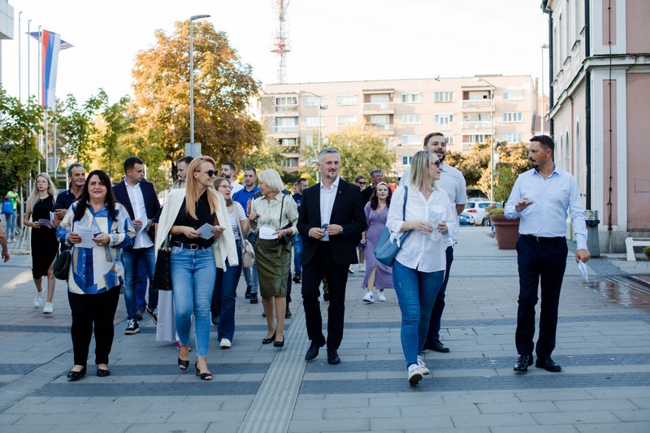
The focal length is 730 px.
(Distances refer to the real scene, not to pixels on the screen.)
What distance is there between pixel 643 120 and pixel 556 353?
12.7 m

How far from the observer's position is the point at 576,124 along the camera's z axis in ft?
70.3

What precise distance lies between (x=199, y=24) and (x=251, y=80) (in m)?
4.56

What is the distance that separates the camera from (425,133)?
79.4 m

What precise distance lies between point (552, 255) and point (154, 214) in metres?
4.87

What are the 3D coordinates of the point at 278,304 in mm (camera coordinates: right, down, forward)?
(-475, 891, 7430)

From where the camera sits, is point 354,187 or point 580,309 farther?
point 580,309

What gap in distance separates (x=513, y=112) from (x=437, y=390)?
76.9 m

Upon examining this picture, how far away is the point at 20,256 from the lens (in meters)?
19.3

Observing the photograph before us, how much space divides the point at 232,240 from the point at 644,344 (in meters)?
4.03

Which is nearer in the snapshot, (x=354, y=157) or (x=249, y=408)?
(x=249, y=408)

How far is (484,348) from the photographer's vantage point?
6.98m

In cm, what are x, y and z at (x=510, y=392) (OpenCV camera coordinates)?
(138, 131, 542)

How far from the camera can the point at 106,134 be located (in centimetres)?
2194

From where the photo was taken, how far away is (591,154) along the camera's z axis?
18.0 m

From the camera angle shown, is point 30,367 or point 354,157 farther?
point 354,157

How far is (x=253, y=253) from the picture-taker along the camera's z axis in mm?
7535

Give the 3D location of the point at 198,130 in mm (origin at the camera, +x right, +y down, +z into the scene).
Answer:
(-7163, -4883, 41469)

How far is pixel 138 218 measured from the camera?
8.66 m

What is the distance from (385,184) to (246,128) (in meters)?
33.9

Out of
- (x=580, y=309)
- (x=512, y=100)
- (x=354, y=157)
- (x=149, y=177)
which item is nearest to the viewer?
(x=580, y=309)

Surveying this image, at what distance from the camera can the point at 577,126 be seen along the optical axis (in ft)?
69.9

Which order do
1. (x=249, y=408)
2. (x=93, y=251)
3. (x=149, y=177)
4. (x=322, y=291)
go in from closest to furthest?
(x=249, y=408)
(x=93, y=251)
(x=322, y=291)
(x=149, y=177)
